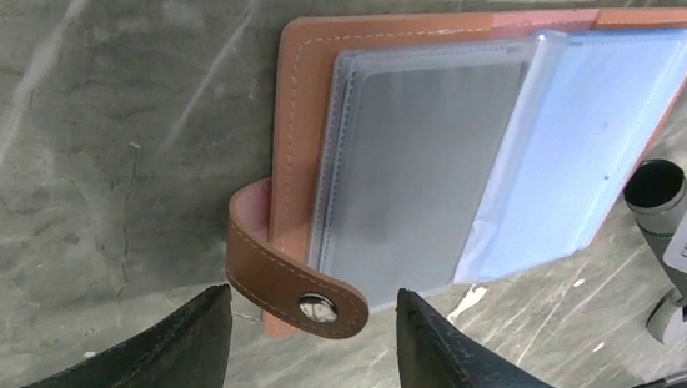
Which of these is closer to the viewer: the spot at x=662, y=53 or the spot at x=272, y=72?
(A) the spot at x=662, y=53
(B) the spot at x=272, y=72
(B)
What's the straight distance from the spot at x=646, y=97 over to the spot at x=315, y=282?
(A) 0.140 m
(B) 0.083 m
(A)
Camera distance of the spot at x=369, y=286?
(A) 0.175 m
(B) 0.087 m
(A)
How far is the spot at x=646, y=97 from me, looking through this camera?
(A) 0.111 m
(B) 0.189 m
(B)
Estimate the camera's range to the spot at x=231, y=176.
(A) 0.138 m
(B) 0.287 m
(A)
